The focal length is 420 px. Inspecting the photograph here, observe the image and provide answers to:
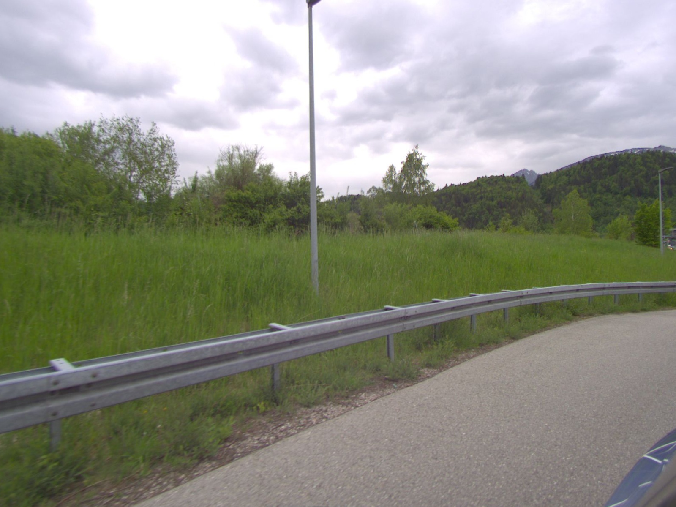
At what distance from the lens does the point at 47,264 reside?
561 centimetres

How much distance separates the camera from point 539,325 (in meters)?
8.31

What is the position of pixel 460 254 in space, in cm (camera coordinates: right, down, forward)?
(379, 3, 1318)

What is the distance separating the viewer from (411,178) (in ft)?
155

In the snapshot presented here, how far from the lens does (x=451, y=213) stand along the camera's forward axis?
31.2 meters

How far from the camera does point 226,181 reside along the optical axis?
16.4m

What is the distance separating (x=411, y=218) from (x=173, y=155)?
1319 centimetres

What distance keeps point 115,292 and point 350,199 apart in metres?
14.4

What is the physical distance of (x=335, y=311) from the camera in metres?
7.46

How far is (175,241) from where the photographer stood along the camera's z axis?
8.31 metres

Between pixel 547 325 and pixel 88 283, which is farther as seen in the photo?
pixel 547 325

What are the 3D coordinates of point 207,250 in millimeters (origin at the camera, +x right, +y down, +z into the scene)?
(-2606, -65, 8277)

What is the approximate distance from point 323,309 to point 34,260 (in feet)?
14.7

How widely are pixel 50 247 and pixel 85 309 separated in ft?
7.30

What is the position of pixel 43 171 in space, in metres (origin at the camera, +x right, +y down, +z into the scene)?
(-7.75, -2.08, 10.68)

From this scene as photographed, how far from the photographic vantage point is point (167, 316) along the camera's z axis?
579 centimetres

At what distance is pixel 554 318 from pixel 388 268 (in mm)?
3811

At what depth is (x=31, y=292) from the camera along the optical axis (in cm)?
502

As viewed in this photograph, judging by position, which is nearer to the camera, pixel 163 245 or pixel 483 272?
pixel 163 245

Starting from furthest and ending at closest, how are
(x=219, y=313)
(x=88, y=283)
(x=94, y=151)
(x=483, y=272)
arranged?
1. (x=94, y=151)
2. (x=483, y=272)
3. (x=219, y=313)
4. (x=88, y=283)

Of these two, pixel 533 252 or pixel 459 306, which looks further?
pixel 533 252

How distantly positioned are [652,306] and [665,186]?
22613 mm

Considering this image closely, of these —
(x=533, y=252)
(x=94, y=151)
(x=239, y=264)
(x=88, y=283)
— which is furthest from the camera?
(x=533, y=252)
